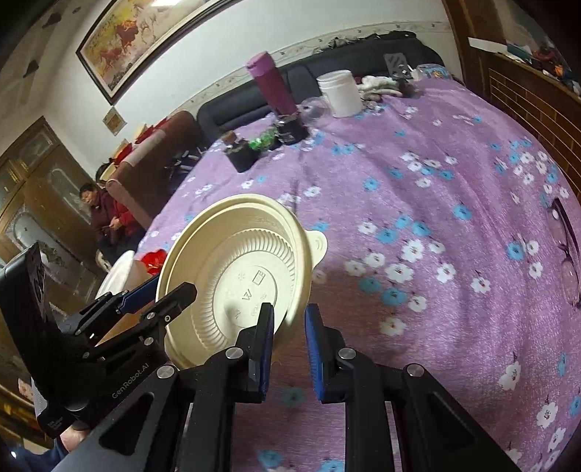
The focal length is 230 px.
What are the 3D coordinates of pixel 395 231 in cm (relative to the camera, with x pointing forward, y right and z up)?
(23.6, 11.9, 0.6)

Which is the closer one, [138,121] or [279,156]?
[279,156]

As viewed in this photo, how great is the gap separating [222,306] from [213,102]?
1.82 metres

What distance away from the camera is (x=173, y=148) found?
1521 mm

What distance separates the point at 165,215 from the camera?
519 millimetres

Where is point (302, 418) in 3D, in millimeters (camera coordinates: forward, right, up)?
(147, 11, -157)

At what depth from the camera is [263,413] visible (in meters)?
0.16

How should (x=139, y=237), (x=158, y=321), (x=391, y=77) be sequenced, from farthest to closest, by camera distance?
(x=139, y=237), (x=391, y=77), (x=158, y=321)

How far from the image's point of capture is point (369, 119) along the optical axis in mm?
433

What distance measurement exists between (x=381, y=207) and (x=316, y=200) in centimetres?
9.7

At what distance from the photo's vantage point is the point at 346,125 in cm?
44.8

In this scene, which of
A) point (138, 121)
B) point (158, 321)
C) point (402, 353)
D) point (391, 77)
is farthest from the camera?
point (138, 121)

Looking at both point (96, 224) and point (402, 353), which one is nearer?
point (402, 353)

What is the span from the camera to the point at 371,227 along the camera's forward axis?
255 mm

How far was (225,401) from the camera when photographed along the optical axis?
51 mm

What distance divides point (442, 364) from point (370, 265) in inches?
4.93

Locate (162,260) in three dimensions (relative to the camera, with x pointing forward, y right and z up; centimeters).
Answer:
(32.5, -20.9, -3.7)

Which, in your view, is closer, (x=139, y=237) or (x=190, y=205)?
(x=190, y=205)

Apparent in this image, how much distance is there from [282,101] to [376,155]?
300 millimetres

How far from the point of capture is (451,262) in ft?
0.60

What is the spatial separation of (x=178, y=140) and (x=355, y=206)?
5.843ft

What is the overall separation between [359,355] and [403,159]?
1.050 feet

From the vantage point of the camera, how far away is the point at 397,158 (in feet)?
1.02
